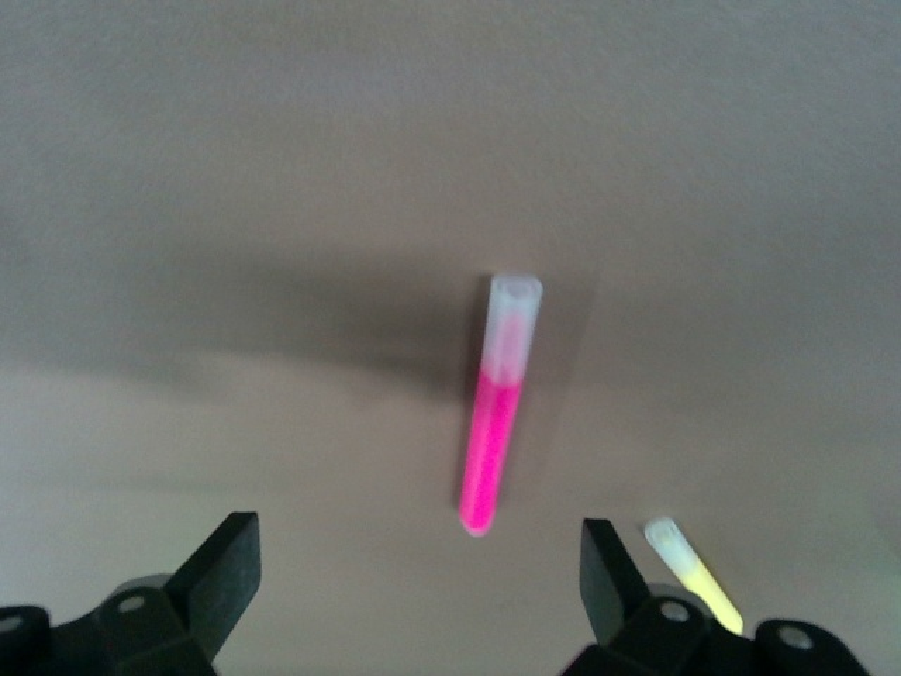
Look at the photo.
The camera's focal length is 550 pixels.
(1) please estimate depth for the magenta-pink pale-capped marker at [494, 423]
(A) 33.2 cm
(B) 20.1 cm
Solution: (B)
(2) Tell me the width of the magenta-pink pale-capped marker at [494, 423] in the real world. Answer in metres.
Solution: 0.017 m
